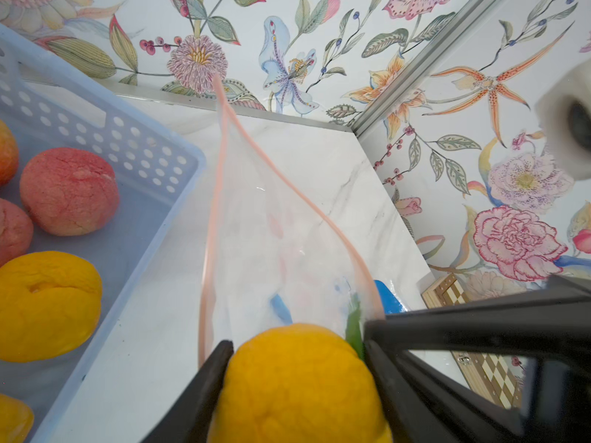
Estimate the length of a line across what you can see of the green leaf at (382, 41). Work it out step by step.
Physical size ≈ 9.9 cm
Edges: (364, 48), (408, 32)
Size in the image = √((408 - 364)² + (48 - 32)²) = 47 px
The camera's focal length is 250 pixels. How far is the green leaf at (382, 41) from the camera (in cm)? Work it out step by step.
Distance from the camera = focal length · physical size / size in the image = 250 · 9.9 / 47 = 52.7 cm
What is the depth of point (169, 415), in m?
0.062
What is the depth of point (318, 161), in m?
0.508
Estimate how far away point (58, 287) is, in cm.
16.0
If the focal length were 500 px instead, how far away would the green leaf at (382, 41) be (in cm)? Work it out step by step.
Distance from the camera = focal length · physical size / size in the image = 500 · 9.9 / 47 = 105.3 cm
